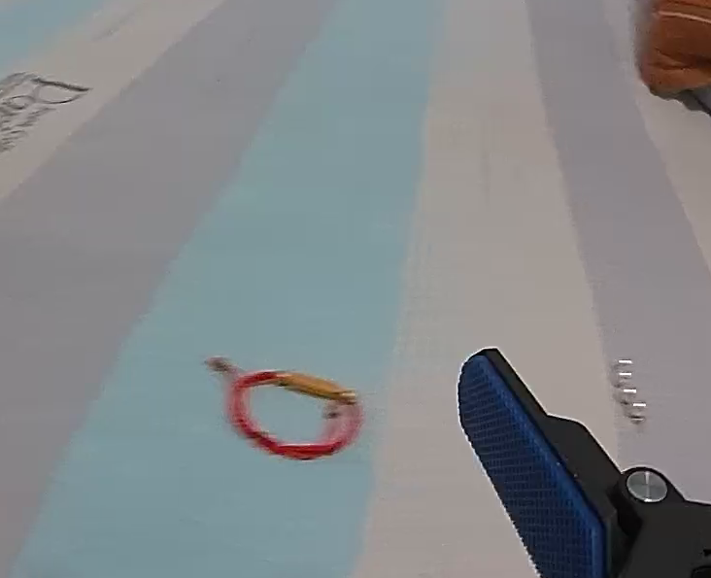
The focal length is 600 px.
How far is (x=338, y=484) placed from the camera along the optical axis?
0.955 ft

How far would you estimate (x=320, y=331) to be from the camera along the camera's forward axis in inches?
14.22

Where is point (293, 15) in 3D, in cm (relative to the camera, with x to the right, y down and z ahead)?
(-7.1, -35.5, 71.8)

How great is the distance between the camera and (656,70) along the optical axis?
75.4 centimetres

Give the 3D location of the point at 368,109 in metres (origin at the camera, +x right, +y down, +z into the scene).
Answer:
(0.016, -0.178, 0.579)

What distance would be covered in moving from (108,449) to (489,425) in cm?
22.7

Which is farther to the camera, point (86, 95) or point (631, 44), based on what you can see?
point (631, 44)

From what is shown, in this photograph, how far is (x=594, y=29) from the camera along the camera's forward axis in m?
0.85

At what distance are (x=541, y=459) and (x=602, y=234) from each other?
0.46 metres

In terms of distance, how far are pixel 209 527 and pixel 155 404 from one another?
75 millimetres

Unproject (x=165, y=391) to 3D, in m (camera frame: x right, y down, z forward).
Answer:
(-0.100, 0.057, 0.308)

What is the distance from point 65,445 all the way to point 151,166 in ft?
0.83

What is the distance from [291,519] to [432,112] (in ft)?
1.47

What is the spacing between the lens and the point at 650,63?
761 millimetres

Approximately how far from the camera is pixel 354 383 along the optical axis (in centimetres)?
33.8

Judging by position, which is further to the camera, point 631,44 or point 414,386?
point 631,44

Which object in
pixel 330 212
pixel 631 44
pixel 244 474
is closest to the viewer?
pixel 244 474

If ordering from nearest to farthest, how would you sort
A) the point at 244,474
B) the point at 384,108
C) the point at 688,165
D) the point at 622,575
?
the point at 622,575, the point at 244,474, the point at 384,108, the point at 688,165

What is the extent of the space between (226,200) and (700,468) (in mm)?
390

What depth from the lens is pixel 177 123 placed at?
1.641 feet

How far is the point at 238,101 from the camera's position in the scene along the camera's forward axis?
0.55 meters

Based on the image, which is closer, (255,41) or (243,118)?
(243,118)

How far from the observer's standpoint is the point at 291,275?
0.39 meters
